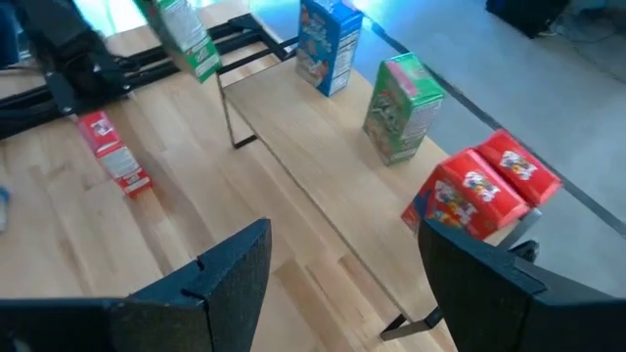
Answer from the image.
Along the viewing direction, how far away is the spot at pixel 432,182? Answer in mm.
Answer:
305
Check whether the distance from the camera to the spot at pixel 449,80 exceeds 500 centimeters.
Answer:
no
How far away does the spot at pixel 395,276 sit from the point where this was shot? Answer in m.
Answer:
0.350
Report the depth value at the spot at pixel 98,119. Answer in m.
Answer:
0.444
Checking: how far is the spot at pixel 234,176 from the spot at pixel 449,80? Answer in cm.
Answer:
190.0
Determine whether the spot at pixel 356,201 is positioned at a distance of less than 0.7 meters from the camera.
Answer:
yes
